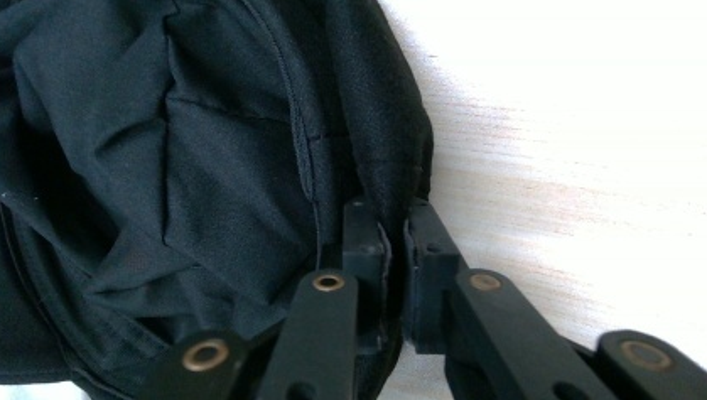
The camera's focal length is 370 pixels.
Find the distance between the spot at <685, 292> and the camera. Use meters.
About 0.113 meters.
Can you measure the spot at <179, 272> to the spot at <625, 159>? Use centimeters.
About 15.4 centimeters.
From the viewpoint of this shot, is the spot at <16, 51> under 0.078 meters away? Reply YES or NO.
NO.
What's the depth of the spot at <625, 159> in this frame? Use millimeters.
About 115 millimeters.
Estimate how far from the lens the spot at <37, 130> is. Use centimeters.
About 16.1 centimeters.
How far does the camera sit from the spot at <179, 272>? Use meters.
About 0.132 meters.
